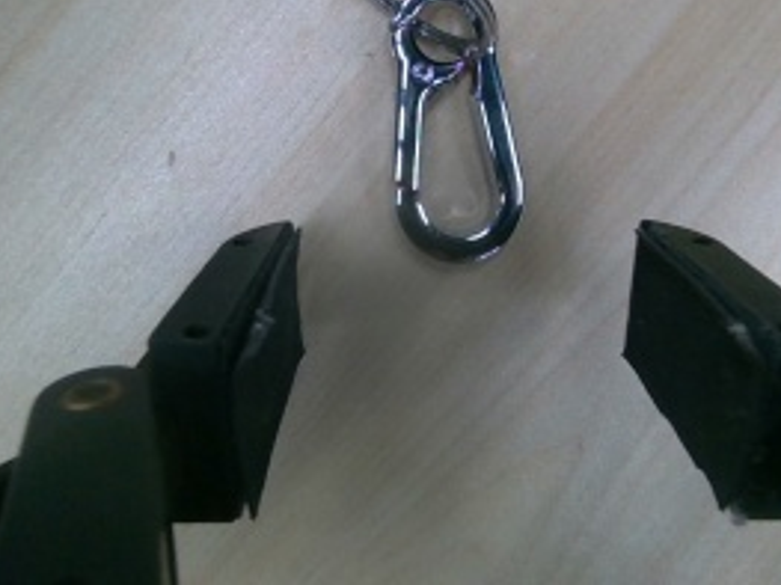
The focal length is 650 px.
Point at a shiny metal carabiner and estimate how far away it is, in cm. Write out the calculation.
Location: (429, 72)
Edges: (400, 121), (510, 119)
Span in the image = √((510 − 400)² + (121 − 119)²) = 110 px
Actual span ≈ 2.0 cm
Depth = focal length × actual span / span in the image = 650 × 2.0 / 110 = 11.8 cm
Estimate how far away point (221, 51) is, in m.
0.112
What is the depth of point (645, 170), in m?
0.123
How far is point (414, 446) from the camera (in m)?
0.123
